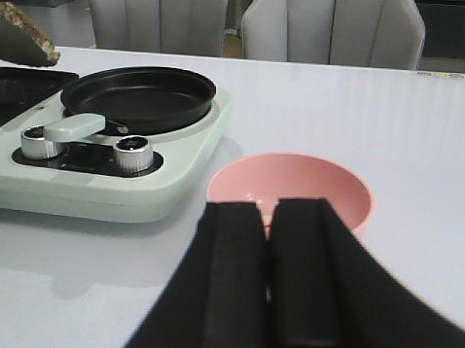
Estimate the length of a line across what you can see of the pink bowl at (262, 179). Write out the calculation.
True size ≈ 13.2 cm
Opposite edges: (207, 186), (371, 195)
Size in pixels = √((371 - 207)² + (195 - 186)²) = 164 px
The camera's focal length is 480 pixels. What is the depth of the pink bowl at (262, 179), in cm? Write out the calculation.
Depth = focal length · true size / size in pixels = 480 · 13.2 / 164 = 38.6 cm
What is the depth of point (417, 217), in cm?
46.0
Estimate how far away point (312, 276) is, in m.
0.09
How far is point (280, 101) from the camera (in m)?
0.73
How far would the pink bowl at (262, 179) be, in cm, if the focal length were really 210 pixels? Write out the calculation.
Depth = focal length · true size / size in pixels = 210 · 13.2 / 164 = 16.9 cm
